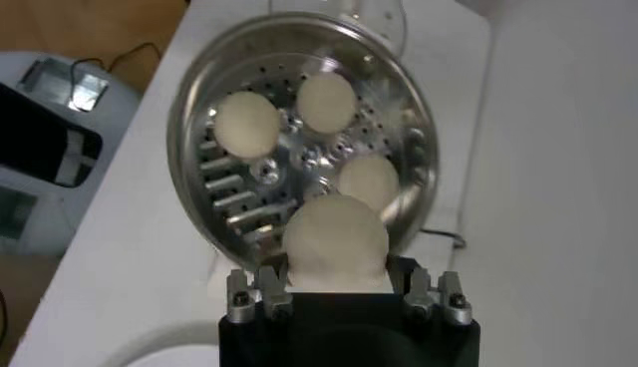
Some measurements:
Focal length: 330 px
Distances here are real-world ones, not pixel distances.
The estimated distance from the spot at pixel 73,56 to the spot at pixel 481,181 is 1417 mm.
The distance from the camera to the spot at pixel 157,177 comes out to 498 mm.
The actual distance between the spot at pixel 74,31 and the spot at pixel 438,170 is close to 1447 mm.
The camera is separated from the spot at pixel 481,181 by 616 mm.
